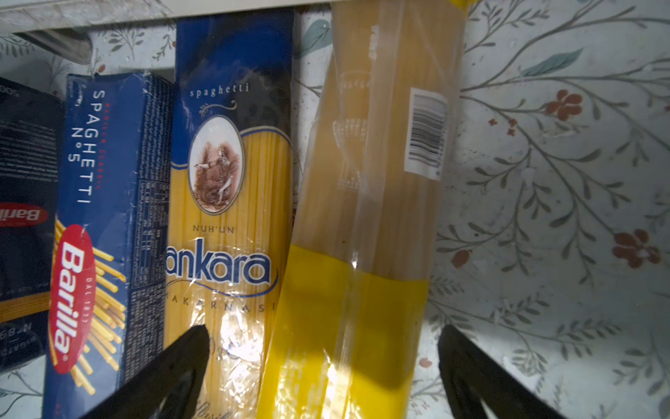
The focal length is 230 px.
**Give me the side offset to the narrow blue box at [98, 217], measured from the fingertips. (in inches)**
5.4 in left.

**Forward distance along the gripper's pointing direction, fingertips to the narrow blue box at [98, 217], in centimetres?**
6.5 cm.

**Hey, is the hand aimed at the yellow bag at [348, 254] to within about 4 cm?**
Yes.

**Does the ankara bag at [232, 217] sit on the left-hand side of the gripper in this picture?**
Yes.

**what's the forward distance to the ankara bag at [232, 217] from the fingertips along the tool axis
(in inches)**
2.4 in.

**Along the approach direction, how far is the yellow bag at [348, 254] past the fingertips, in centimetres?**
2.8 cm.

